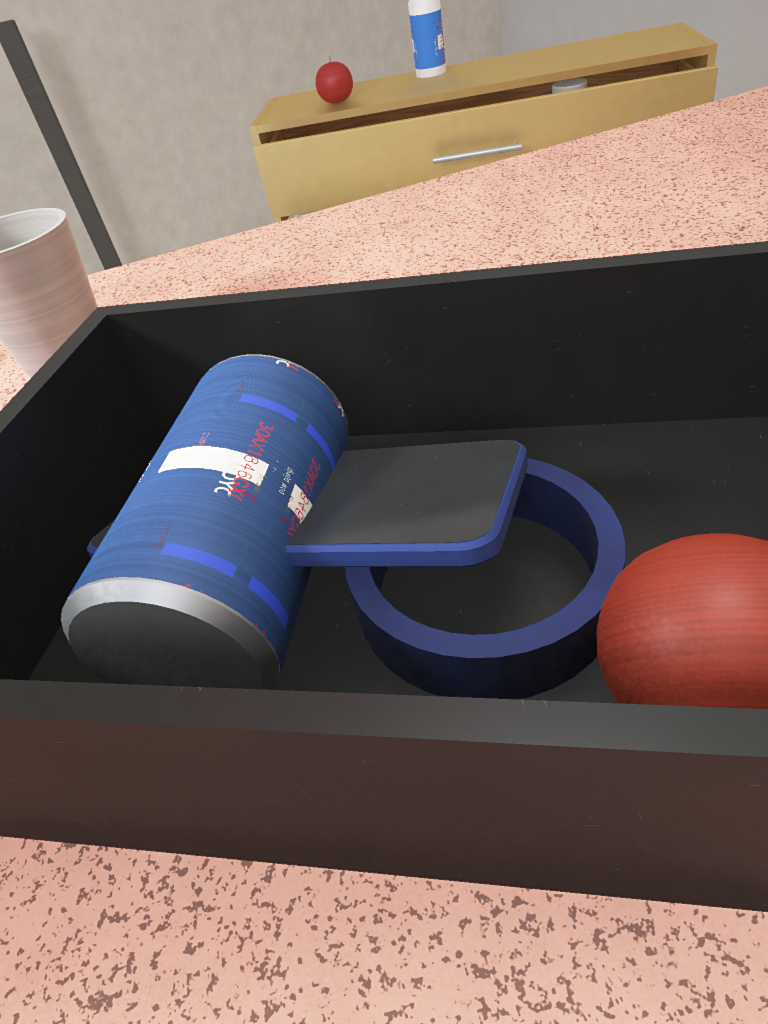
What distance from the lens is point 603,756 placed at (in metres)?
0.12

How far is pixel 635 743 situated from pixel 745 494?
0.559ft

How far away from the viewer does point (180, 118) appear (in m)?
2.69

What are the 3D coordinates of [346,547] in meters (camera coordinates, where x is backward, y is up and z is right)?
(-0.202, -0.011, -0.011)

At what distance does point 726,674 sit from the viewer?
0.15 m

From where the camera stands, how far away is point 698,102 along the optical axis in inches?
46.89

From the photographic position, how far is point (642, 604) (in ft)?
0.54

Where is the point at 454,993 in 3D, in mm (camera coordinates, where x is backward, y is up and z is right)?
(-159, -113, 17)

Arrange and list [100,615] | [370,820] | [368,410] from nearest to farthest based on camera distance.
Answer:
[370,820], [100,615], [368,410]

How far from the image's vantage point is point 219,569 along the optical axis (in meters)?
0.19

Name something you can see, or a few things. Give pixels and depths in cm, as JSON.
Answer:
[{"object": "cup", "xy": [40, 285], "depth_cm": 36.0}, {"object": "can", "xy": [212, 536], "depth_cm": 19.3}]

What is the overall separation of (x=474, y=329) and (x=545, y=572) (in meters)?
0.10

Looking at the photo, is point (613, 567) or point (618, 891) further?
point (613, 567)

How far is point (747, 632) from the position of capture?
148 mm

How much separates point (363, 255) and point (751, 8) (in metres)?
3.20

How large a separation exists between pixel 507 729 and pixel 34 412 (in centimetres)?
21.4

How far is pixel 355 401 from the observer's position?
12.15 inches

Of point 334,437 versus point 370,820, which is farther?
point 334,437
